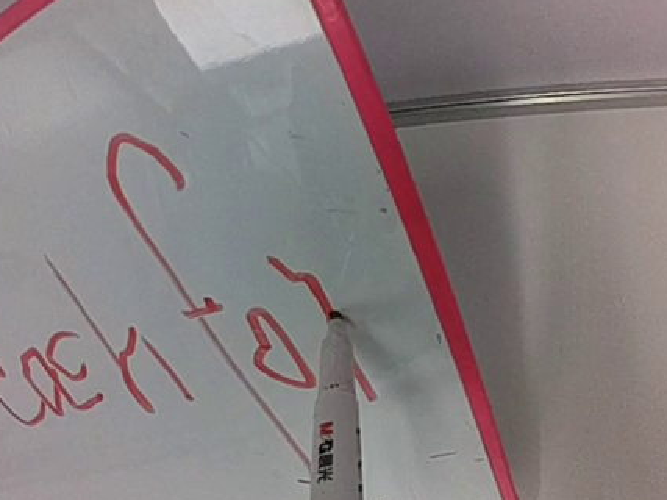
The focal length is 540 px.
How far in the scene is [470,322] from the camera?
31.4cm

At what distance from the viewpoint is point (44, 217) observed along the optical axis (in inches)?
5.44

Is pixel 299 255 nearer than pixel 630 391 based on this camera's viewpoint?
Yes

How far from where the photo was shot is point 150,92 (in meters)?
0.12

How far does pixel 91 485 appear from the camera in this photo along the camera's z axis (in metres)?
0.21

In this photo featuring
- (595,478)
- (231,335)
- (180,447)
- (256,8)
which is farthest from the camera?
(595,478)

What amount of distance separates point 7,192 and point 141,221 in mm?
44

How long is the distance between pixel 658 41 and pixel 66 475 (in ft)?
1.54

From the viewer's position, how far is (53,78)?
11.6cm

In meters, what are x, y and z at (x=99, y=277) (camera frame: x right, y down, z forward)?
(-0.068, 0.008, 0.147)

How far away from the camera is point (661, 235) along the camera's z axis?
29.0 centimetres

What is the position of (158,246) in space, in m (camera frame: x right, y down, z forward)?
(-0.047, -0.001, 0.139)

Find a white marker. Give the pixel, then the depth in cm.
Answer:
(339, 428), 10.7 cm

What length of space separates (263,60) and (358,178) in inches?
1.35

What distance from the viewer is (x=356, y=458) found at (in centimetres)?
10.1

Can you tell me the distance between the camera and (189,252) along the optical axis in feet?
0.46

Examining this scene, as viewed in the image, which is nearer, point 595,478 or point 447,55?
point 595,478

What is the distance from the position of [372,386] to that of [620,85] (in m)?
0.34
